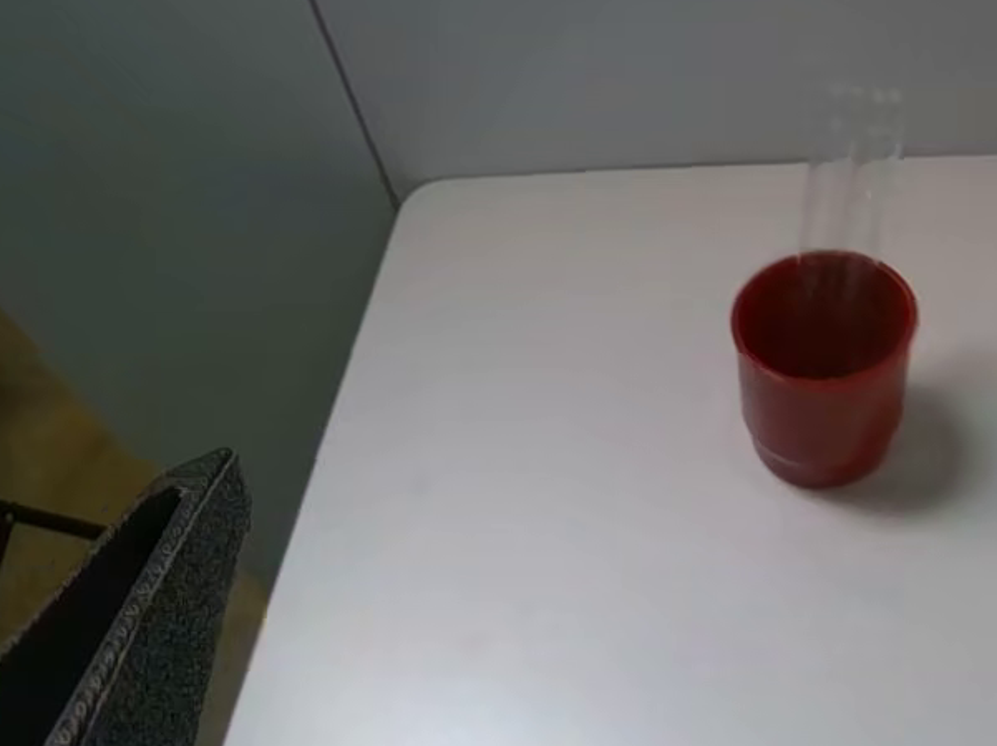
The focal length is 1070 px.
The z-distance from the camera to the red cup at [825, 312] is 52.3 cm.
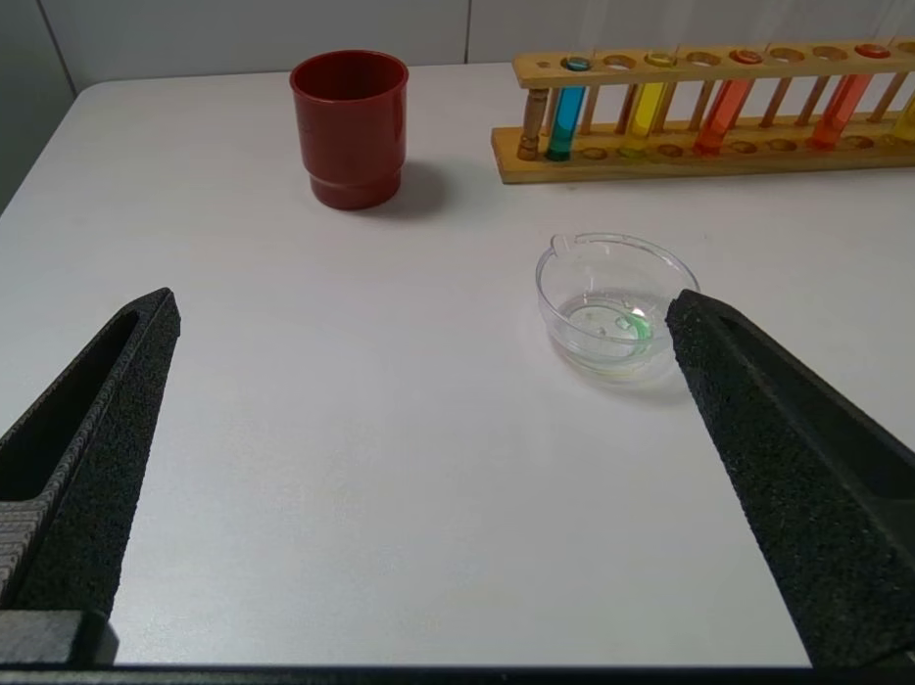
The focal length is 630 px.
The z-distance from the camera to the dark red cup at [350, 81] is 47.2 cm.
